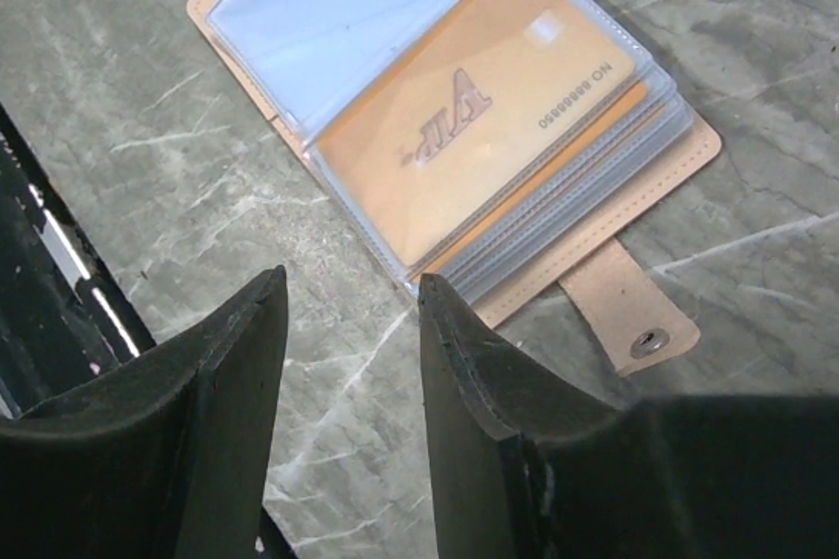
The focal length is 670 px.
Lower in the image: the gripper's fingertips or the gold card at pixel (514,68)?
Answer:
the gripper's fingertips
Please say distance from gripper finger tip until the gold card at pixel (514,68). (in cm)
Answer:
8.7 centimetres
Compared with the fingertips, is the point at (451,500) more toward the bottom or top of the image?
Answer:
bottom
